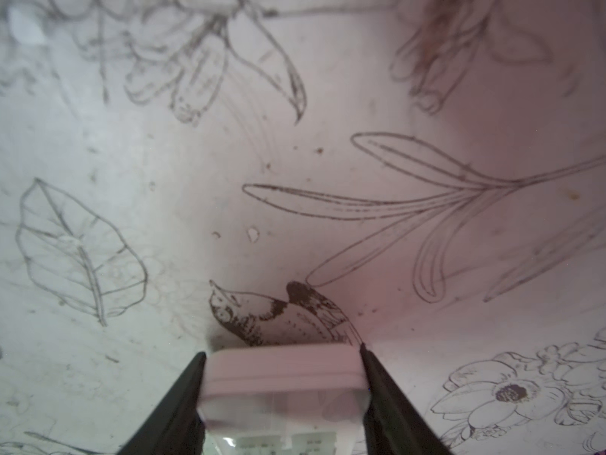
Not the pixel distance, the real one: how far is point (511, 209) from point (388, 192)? approximately 40 mm
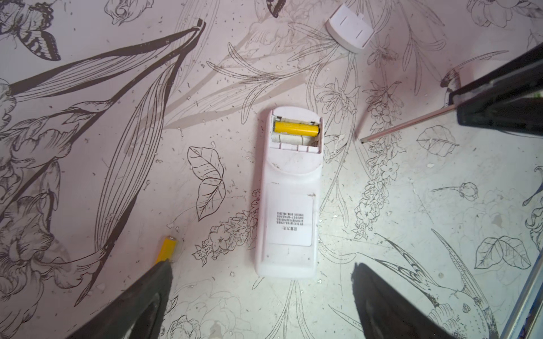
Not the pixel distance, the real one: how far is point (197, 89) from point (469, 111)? approximately 221 mm
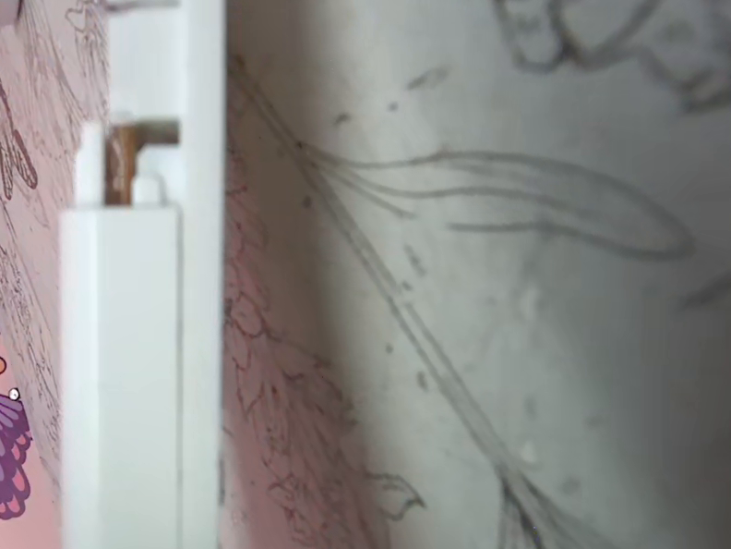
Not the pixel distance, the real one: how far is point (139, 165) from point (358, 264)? approximately 37 mm
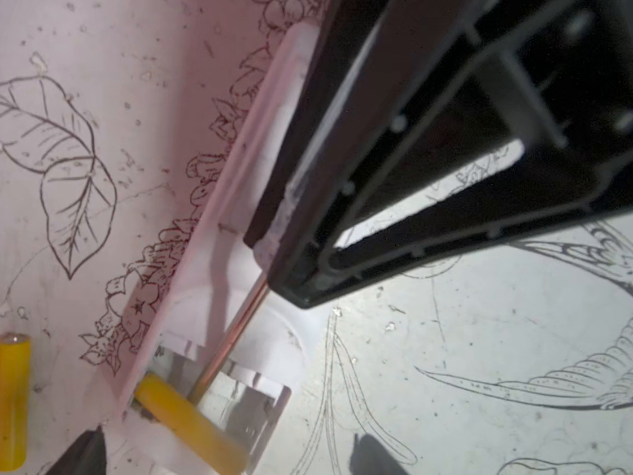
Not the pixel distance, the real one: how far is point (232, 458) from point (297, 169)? approximately 90 mm
